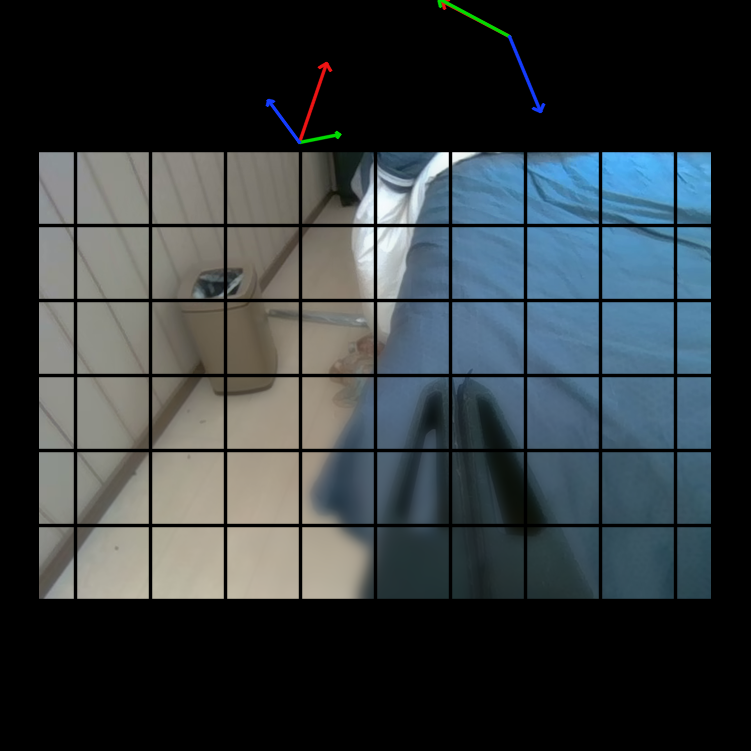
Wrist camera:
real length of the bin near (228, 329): 37.6 centimeters
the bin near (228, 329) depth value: 118.0 centimeters
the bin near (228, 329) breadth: 20.2 centimeters
